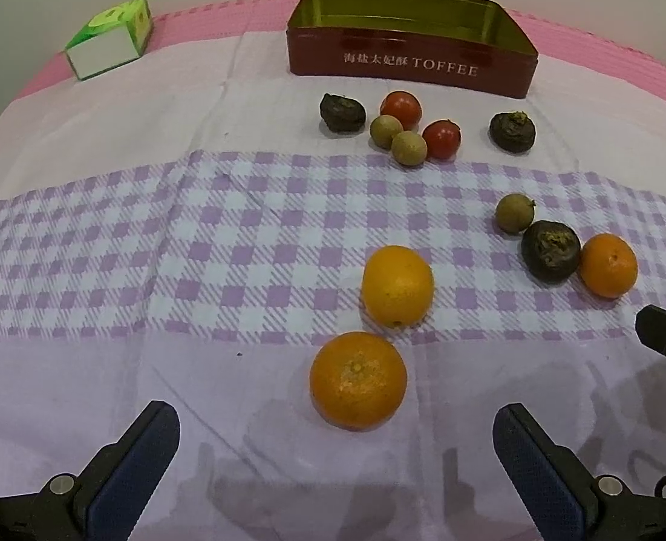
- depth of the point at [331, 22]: 38.4 centimeters
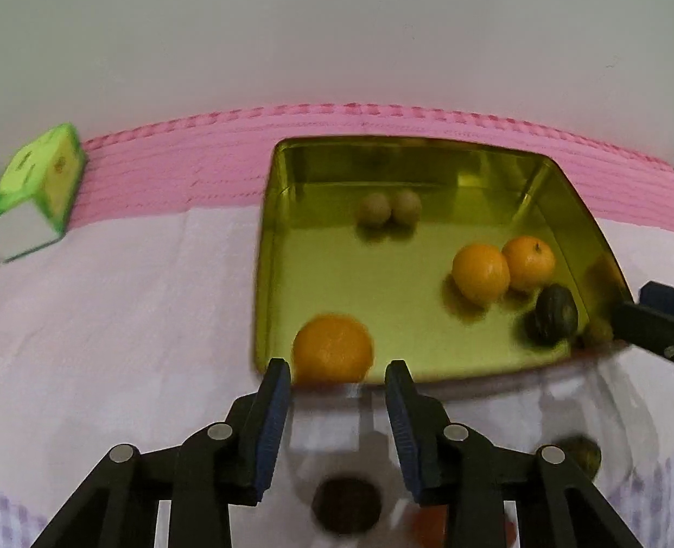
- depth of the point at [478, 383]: 17.5 centimeters
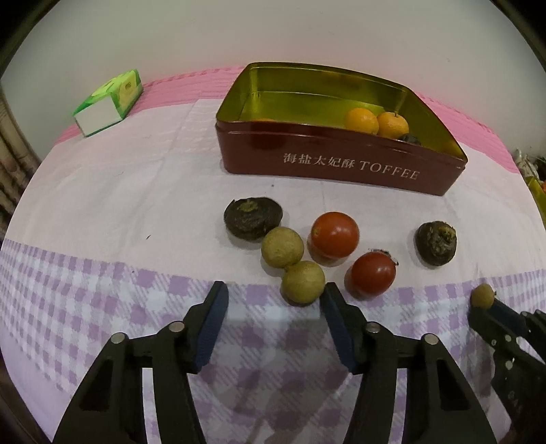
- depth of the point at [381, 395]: 4.1 centimeters
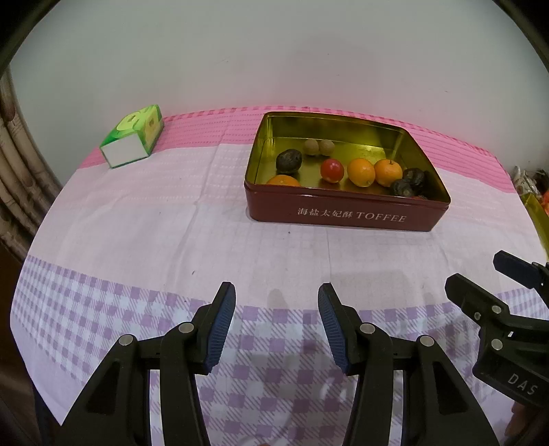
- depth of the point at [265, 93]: 37.3 centimeters
